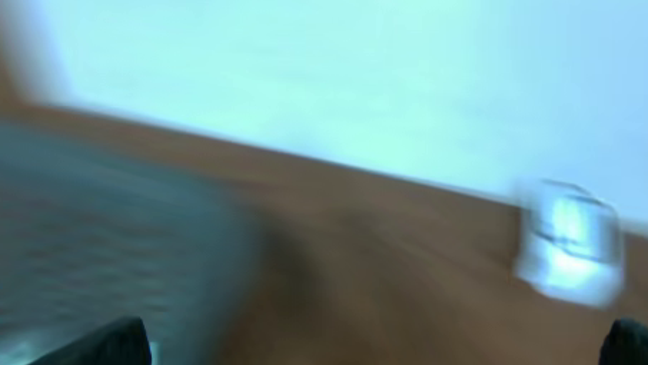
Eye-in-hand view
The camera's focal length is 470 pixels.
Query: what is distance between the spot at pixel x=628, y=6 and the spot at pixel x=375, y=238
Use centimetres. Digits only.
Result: 39.8
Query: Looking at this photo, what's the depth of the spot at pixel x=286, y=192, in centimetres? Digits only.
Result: 67.3
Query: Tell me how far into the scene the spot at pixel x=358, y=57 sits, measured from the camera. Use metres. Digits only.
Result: 0.587
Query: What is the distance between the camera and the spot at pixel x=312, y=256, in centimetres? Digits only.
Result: 59.6
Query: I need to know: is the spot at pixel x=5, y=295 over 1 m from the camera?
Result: No
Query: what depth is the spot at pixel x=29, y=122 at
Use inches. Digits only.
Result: 29.3
